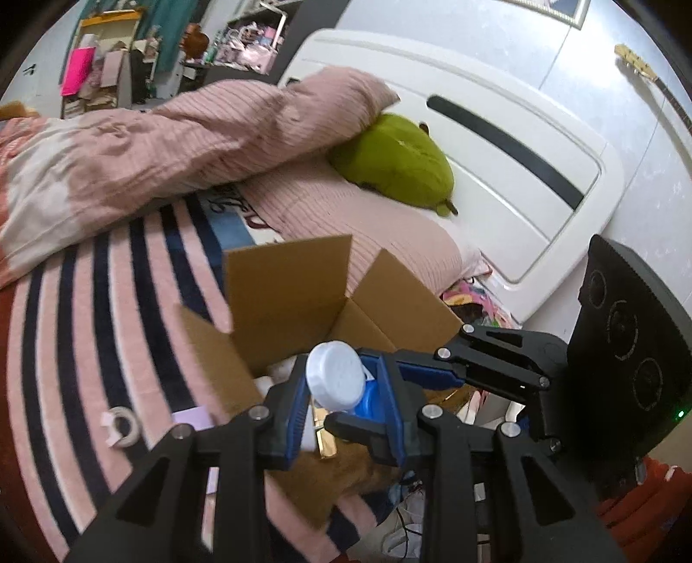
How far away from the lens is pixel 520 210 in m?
0.540

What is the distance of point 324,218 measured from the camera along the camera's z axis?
18.63 inches

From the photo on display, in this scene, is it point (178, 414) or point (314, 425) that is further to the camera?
point (314, 425)

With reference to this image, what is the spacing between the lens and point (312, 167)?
0.598 m

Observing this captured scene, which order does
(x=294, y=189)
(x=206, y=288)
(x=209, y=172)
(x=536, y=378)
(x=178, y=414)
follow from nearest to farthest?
(x=536, y=378), (x=178, y=414), (x=206, y=288), (x=209, y=172), (x=294, y=189)

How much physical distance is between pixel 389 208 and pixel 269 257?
1.411 ft

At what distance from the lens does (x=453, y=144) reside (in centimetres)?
62.0

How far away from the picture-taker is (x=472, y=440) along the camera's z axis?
66mm

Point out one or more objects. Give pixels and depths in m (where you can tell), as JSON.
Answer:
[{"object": "white-capped bottle", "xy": [335, 379], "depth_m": 0.099}, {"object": "open cardboard box", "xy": [286, 299], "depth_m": 0.232}, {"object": "tape roll", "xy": [123, 427]}, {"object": "bed", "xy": [87, 312]}]

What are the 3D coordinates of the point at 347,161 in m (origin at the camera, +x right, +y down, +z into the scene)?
(0.007, -0.325, 0.602)

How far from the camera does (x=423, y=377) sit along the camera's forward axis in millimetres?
122

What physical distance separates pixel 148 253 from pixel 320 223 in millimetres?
306

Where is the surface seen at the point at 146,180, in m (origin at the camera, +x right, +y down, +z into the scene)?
(-0.313, -0.177, 0.304)

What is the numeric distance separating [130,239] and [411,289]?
0.449m

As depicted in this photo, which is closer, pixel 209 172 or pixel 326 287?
pixel 326 287

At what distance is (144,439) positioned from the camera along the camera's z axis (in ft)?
0.586

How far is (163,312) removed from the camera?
11.38 inches

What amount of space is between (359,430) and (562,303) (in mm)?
793
